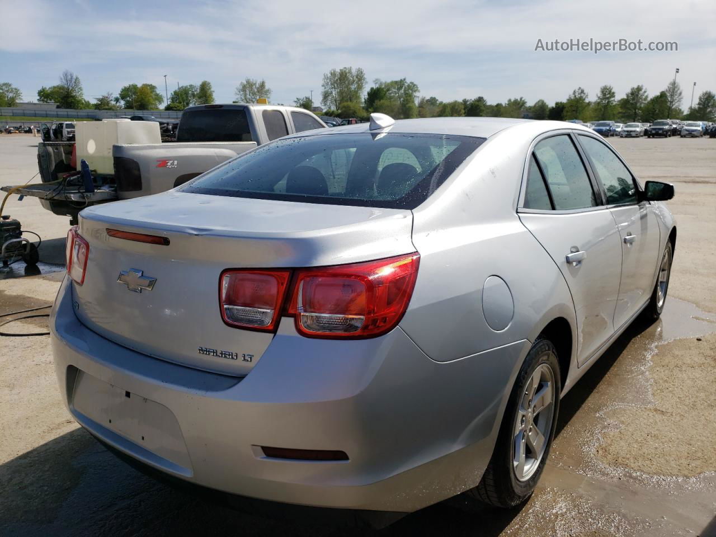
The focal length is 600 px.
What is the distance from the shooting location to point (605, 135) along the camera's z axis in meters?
66.7

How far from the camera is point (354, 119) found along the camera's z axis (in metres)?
20.6

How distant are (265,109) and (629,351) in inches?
239

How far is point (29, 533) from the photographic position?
2.44 m

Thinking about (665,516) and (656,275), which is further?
(656,275)

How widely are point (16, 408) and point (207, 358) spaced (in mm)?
2247

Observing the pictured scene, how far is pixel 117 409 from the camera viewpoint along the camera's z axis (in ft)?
7.06

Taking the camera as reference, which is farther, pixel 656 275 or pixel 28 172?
pixel 28 172

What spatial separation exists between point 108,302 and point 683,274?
633cm

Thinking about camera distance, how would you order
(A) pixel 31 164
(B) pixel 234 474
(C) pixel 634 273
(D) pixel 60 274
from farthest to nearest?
(A) pixel 31 164 > (D) pixel 60 274 > (C) pixel 634 273 > (B) pixel 234 474

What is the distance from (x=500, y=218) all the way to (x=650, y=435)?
65.6 inches

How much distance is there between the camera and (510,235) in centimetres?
242

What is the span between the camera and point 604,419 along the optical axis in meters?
3.40

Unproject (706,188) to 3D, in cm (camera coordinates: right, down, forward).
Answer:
(897, -206, 1539)

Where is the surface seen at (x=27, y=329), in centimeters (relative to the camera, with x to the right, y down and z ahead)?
(-270, 50, 490)

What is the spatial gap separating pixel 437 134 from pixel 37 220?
9496 millimetres

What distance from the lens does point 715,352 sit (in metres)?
4.34

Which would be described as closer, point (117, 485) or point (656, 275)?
point (117, 485)

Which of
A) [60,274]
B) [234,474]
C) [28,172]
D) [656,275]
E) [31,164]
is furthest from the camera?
[31,164]

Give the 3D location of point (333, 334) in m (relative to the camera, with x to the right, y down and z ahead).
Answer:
(-0.07, 0.20, 1.80)

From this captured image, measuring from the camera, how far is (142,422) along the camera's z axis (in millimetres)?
2053

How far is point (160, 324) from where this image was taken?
6.70 ft

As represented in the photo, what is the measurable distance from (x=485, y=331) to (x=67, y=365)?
1.63 m
